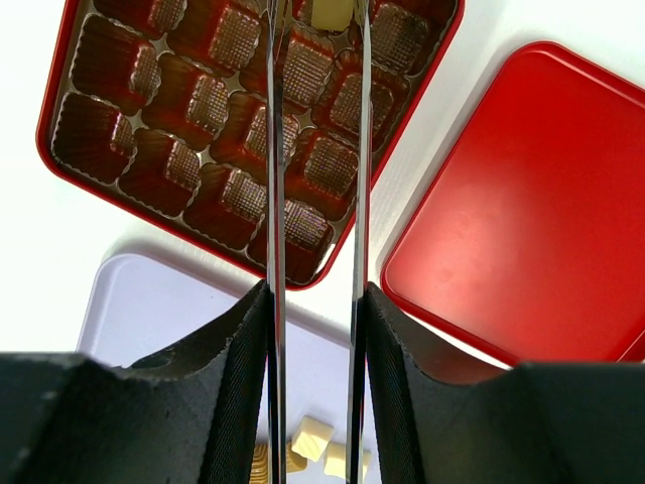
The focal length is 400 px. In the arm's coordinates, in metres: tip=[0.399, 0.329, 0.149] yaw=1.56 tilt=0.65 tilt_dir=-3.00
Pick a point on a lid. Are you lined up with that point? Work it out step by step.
Lid: pixel (518, 256)
Where the gripper would land if it went straight down: (334, 243)
Error right in the picture ≈ 0.120 m
Error up in the picture ≈ -0.019 m
Picture right, in the arm's axes = (cos(yaw), sin(yaw)) = (cos(1.56), sin(1.56)) = (0.011, 1.000)
Picture up, in the arm's axes = (-sin(yaw), cos(yaw)) = (-1.000, 0.011)
Move = error right × picture right + error up × picture up = 0.120 × (0.011, 1.000) + (-0.019) × (-1.000, 0.011) = (0.020, 0.120) m
New position = tip + move = (0.399, 0.329) + (0.020, 0.120) = (0.419, 0.449) m
Distance to move = √(0.020² + 0.120²) = 0.122 m
Lined up (within 0.02 m)? 0.122 ≥ 0.02, so no
